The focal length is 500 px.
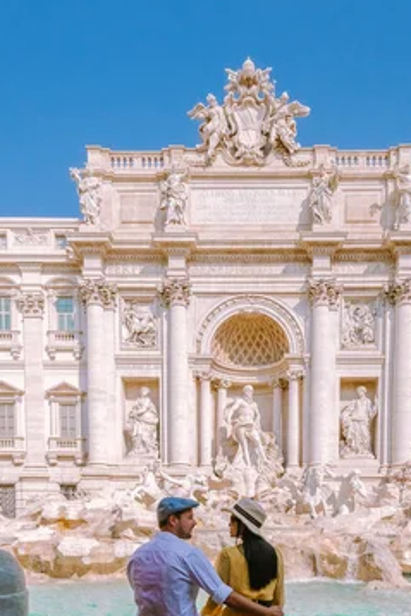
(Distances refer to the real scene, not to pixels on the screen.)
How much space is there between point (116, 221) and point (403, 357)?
11795 millimetres

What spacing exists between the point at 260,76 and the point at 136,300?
955 cm

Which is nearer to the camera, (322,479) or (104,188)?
(322,479)

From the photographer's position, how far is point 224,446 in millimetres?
18065

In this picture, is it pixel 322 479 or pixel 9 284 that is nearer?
pixel 322 479

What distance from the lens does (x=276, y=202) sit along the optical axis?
1858 cm

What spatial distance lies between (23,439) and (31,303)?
5.08 meters

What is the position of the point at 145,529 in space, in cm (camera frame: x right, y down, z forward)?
(-161, 602, 1349)

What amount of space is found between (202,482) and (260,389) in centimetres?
453

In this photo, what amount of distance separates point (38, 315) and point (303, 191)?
36.1 ft

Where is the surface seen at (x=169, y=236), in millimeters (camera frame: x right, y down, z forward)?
(-1228, -2539, 18105)

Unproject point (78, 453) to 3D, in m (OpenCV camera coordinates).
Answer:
(-4.65, 5.40, 18.78)

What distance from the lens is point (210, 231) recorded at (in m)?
18.7

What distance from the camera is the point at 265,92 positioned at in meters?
18.7

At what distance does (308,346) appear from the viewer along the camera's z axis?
17.9 metres

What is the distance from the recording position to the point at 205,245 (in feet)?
60.2

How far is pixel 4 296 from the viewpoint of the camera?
19.8m

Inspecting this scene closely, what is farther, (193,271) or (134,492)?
(193,271)

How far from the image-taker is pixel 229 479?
16.8 meters

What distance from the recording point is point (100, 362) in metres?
18.6

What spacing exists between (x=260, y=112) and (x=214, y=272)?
247 inches
